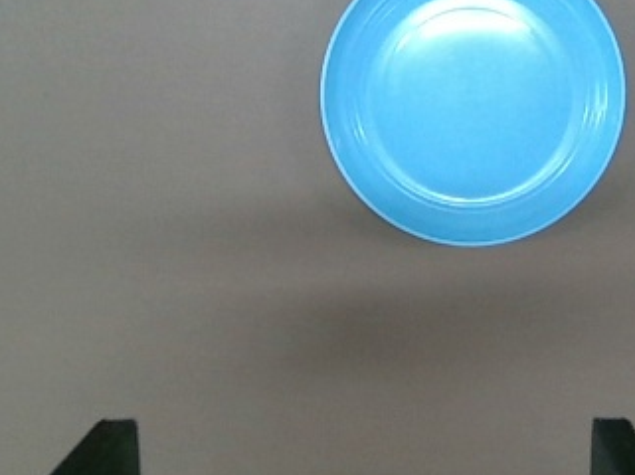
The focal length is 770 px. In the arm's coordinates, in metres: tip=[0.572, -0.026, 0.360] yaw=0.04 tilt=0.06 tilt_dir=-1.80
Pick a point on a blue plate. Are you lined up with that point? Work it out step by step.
Blue plate: pixel (473, 72)
Where the gripper would land: (409, 160)
Gap right in the picture ≈ 0.044 m
Gap up in the picture ≈ 0.058 m
Picture right, in the arm's axes = (cos(yaw), sin(yaw)) = (cos(0.04), sin(0.04)) = (0.999, 0.040)
Picture up, in the arm's axes = (-sin(yaw), cos(yaw)) = (-0.040, 0.999)
Move = gap right × picture right + gap up × picture up = 0.044 × (0.999, 0.040) + 0.058 × (-0.040, 0.999) = (0.042, 0.060) m
Target = tip + move = (0.572, -0.026) + (0.042, 0.060) = (0.614, 0.034) m
Length of the move = √(0.042² + 0.060²) = 0.073 m
Lined up (within 0.02 m)? 0.073 ≥ 0.02, so no
